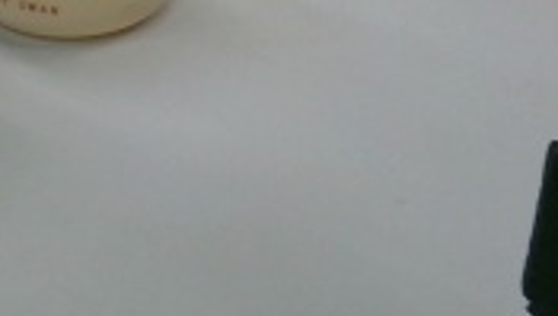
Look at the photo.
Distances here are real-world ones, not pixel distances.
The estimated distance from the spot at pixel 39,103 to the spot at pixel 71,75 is 24 mm.
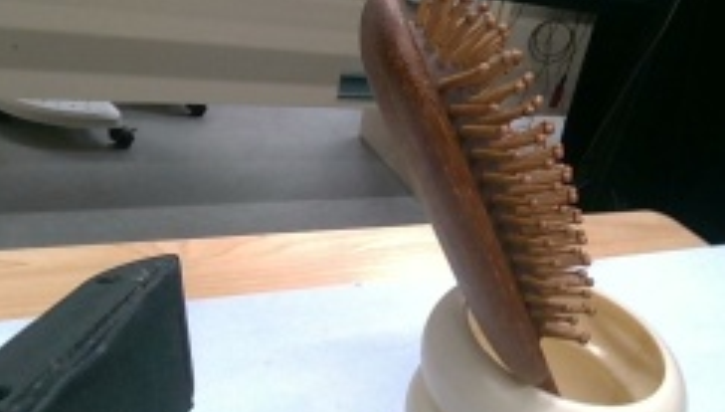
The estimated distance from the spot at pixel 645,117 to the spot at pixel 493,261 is 1382 mm.
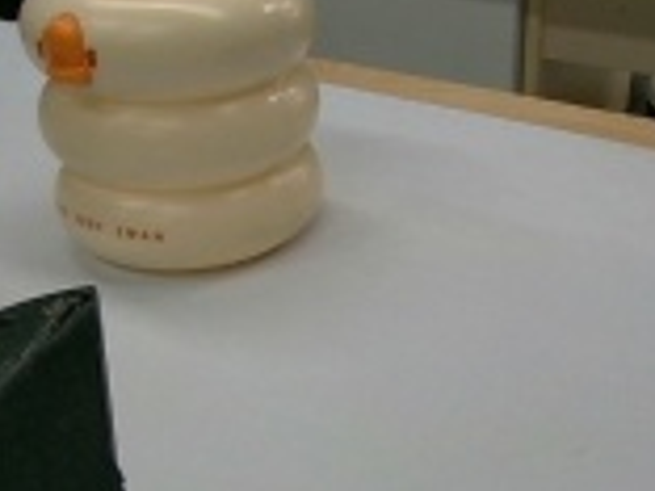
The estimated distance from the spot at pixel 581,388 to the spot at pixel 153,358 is 135 mm.
